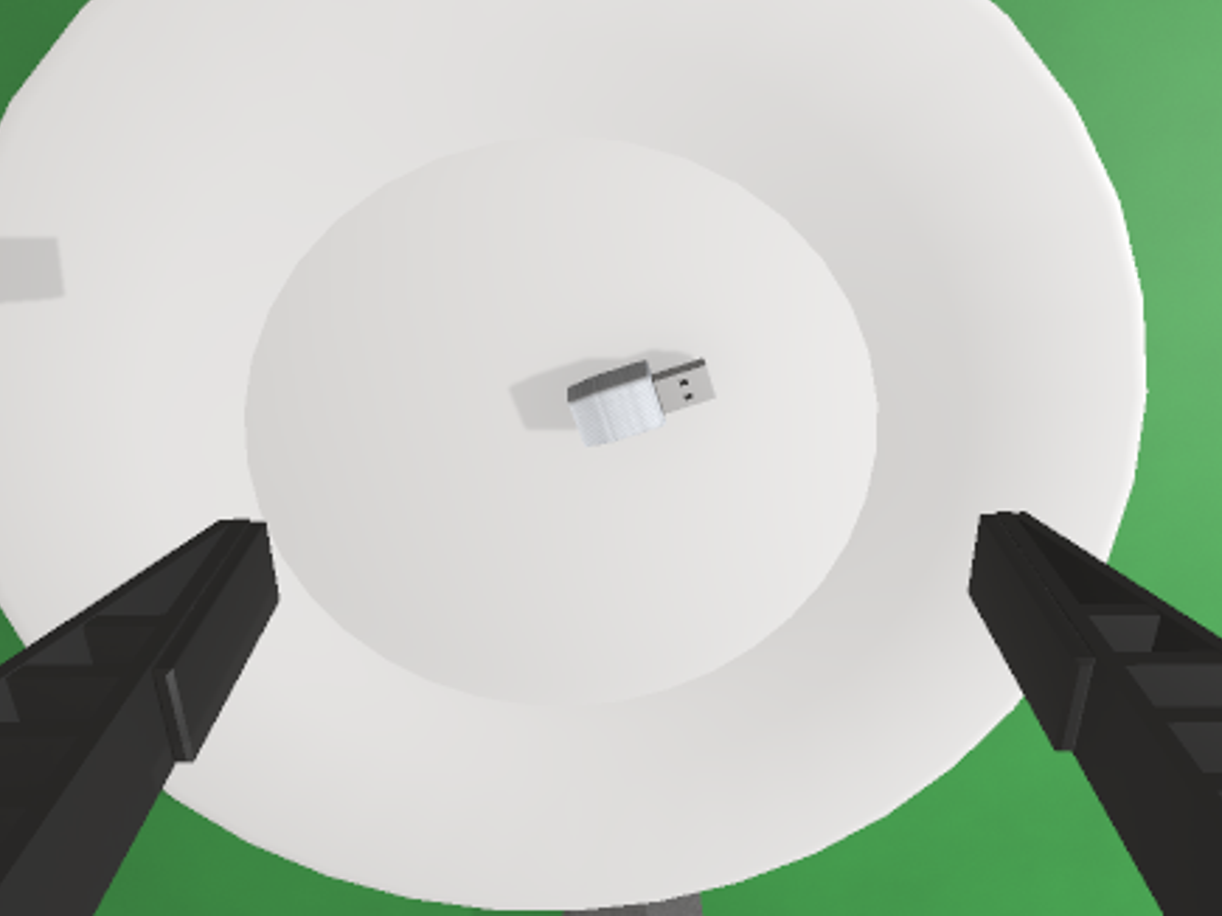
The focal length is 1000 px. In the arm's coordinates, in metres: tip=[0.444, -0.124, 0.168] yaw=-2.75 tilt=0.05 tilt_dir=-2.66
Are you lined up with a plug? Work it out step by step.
Plug: at (636, 400)
Spot straight below the gripper: (596, 277)
Offset right in the picture ≈ 0.008 m
Offset up in the picture ≈ -0.024 m
Picture right, in the arm's axes = (cos(yaw), sin(yaw)) = (cos(-2.75), sin(-2.75)) = (-0.924, -0.382)
Picture up, in the arm's axes = (-sin(yaw), cos(yaw)) = (0.382, -0.924)
Move = offset right × picture right + offset up × picture up = 0.008 × (-0.924, -0.382) + (-0.024) × (0.382, -0.924) = (-0.017, 0.019) m
New position = tip + move = (0.444, -0.124) + (-0.017, 0.019) = (0.427, -0.105) m
Length of the move = √((-0.017)² + 0.019²) = 0.025 m
Lined up (within 0.02 m)? 0.025 ≥ 0.02, so no
